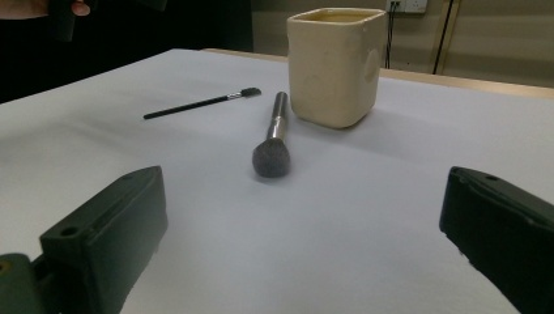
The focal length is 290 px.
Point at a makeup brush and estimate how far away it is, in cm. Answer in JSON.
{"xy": [269, 155], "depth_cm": 24.3}
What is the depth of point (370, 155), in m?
0.269
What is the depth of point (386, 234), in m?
0.192
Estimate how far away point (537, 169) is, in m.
0.232
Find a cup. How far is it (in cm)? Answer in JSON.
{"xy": [335, 35], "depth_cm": 25.2}
